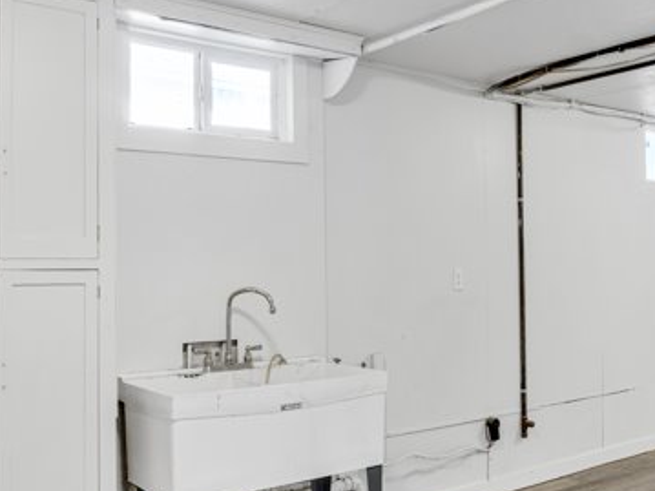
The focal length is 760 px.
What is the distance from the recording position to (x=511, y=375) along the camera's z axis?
4.52 meters

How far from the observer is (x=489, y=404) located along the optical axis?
14.4 ft

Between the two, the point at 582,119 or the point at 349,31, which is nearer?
the point at 349,31

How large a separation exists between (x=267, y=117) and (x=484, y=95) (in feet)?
4.81

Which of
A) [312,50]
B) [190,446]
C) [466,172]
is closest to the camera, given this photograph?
[190,446]

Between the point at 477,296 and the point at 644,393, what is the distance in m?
1.81

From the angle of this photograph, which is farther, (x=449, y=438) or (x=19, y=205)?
(x=449, y=438)

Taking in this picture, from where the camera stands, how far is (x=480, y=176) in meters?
4.46

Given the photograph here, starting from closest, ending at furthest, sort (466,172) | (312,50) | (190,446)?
1. (190,446)
2. (312,50)
3. (466,172)

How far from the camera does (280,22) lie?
339 cm

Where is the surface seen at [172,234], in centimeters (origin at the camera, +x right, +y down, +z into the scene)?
(-66, -5, 336)

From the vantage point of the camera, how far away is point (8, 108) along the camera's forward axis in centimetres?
277

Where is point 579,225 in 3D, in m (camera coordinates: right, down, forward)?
(1.67, -0.13, 4.94)

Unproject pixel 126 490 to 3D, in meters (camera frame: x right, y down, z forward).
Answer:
(-0.80, 0.98, 3.12)

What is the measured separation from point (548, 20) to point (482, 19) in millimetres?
302

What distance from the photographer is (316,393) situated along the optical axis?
3004 mm

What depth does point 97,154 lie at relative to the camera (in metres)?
2.93

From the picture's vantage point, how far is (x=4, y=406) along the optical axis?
2.71 m

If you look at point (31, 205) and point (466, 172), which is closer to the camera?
point (31, 205)

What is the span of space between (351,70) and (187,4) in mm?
868

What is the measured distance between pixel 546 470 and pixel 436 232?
169cm

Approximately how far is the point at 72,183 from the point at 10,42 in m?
0.52

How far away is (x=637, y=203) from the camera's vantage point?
534 cm
